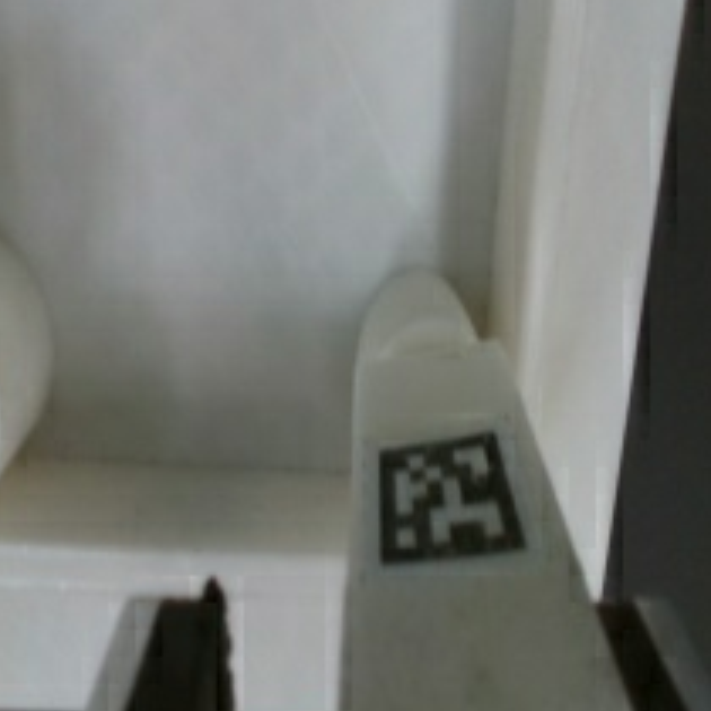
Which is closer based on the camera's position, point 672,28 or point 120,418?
point 672,28

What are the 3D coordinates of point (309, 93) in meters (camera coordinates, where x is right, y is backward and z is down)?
(-0.012, -0.136, -0.038)

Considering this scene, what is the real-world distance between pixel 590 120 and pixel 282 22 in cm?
7.3

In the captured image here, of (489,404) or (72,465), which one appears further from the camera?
(72,465)

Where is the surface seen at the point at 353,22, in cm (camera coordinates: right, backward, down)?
(0.0, -13.4, -4.7)

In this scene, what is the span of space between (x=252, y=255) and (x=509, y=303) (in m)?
0.067

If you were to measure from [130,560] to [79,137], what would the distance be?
62 millimetres

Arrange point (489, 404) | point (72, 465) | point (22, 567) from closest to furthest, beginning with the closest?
point (489, 404) → point (22, 567) → point (72, 465)

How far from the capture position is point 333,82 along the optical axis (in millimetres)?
136

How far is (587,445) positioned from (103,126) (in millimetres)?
128

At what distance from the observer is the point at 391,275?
14.6cm

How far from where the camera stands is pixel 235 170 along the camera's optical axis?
140mm

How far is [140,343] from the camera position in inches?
5.80

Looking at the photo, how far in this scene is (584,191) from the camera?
117 mm

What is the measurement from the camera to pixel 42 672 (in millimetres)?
134

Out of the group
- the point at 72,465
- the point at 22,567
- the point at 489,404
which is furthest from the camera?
the point at 72,465

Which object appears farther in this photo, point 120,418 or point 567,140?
point 120,418

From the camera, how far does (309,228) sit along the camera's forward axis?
0.469ft

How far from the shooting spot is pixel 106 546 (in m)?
0.130

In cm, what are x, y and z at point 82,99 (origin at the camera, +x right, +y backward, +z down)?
(-6.9, -13.5, -3.6)

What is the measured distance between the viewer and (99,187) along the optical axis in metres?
0.139

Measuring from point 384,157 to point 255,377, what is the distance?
4.9cm

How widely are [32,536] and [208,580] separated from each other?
4.3 centimetres
